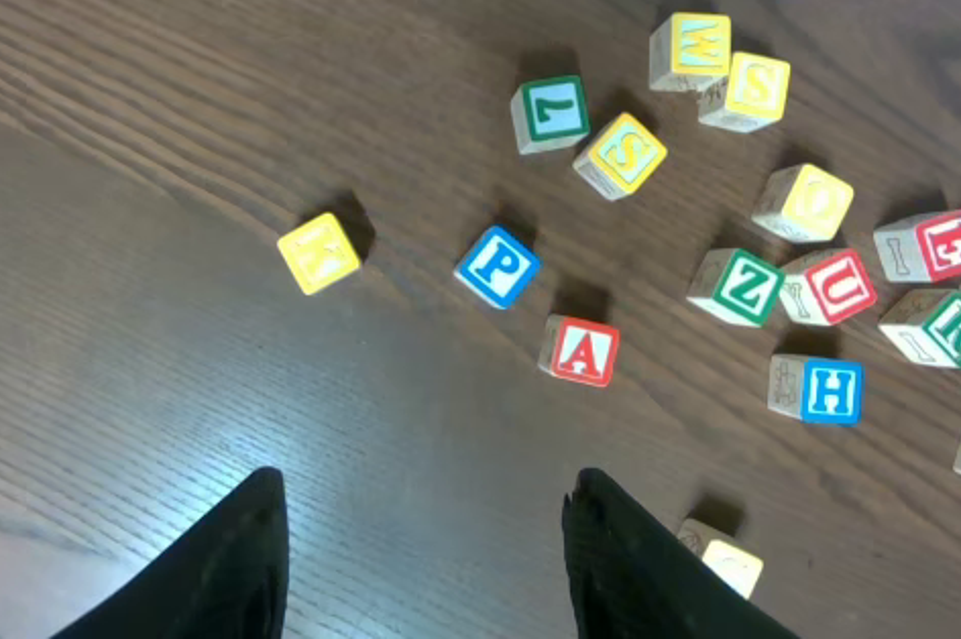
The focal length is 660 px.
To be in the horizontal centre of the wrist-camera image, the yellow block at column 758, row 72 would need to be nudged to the left.
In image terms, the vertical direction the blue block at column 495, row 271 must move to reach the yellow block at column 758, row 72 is up.
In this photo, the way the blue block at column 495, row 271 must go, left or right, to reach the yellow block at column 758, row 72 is right.
